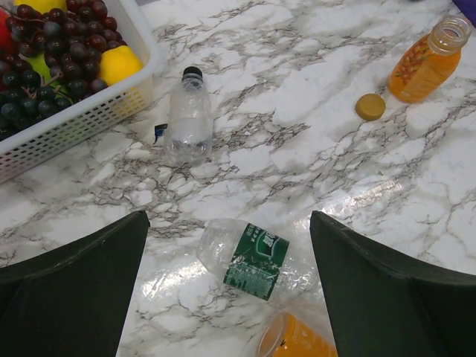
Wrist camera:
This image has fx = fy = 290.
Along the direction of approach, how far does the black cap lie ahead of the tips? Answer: 32.3 centimetres
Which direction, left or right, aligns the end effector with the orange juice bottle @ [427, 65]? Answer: Right
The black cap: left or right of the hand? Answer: Left
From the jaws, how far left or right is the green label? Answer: Right by 2.9 centimetres
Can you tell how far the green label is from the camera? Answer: 32.2 centimetres
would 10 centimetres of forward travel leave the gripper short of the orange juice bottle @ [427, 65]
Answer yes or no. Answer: Yes
